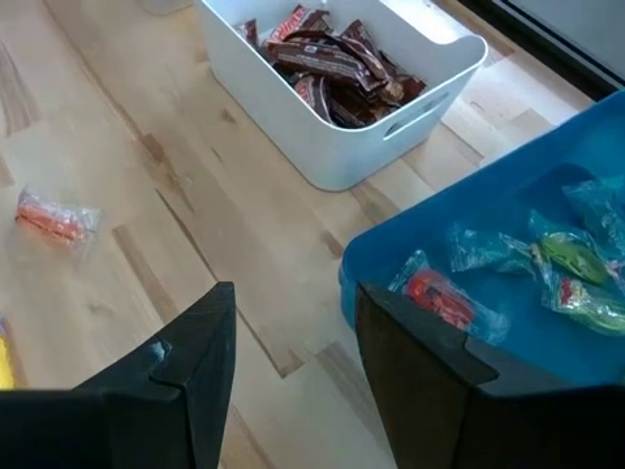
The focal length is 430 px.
### For the white bin @ column 336, row 154 to end up at the blue plastic bin @ column 623, row 138, does it shift right or left?
Right

### So if the arm pushes the gripper 5 inches forward, do the fingertips end up past the blue plastic bin @ column 623, row 138 or not? (yes/no)
No

### If the gripper has to get closer to the blue plastic bin @ column 623, row 138, which way should it move vertically in the image, down or up?
Up

